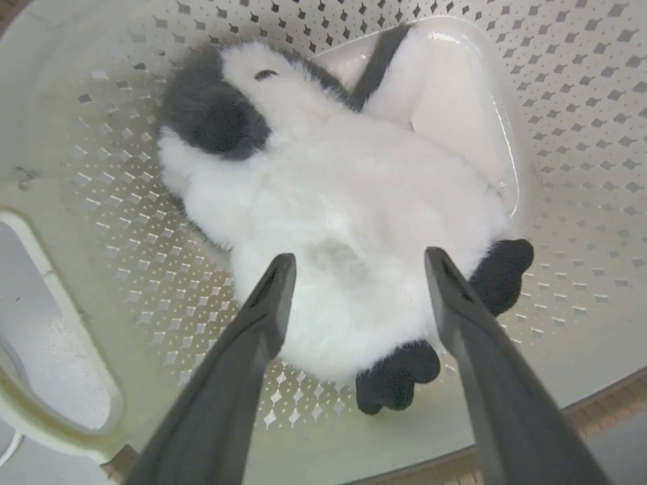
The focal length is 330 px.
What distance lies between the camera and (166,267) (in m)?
0.212

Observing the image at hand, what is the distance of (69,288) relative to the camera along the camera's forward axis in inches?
6.36

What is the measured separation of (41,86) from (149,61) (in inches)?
2.25

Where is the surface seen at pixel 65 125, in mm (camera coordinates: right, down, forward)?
(-135, -61, 185)

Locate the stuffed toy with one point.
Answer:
(333, 203)

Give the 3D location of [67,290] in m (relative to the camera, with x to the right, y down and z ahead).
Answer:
(-0.118, 0.022, 0.160)

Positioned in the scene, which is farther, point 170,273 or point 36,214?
point 170,273

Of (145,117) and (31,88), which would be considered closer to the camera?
(31,88)

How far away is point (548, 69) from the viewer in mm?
188

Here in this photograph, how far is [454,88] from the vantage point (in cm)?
23.4

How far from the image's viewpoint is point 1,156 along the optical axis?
15.6cm

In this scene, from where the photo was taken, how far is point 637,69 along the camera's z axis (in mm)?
137

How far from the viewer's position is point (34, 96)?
17.1 cm

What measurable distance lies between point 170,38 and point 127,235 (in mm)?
117

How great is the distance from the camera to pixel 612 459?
0.879 feet

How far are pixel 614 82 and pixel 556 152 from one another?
2.13 inches
